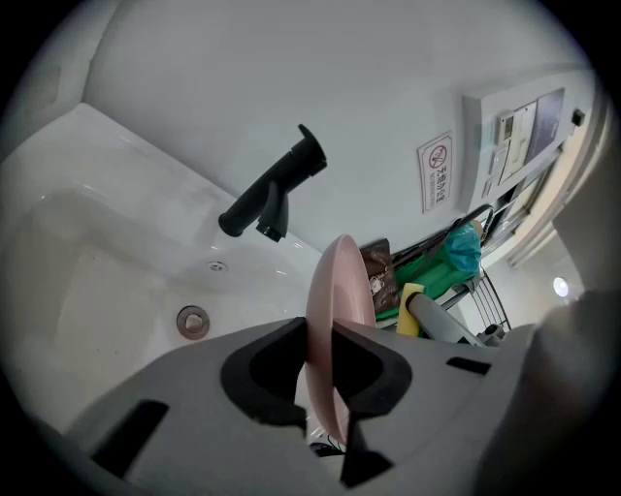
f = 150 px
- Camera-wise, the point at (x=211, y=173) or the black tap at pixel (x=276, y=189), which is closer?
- The black tap at pixel (x=276, y=189) is nearer the lens.
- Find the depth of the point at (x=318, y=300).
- The point at (x=318, y=300) sits about 9.8 centimetres away.
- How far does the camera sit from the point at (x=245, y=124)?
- It's about 17.9 centimetres away.
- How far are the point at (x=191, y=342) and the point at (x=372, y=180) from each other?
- Straight line: 49.1 centimetres.
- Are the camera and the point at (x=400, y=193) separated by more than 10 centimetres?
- yep
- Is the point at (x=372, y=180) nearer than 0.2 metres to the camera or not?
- nope
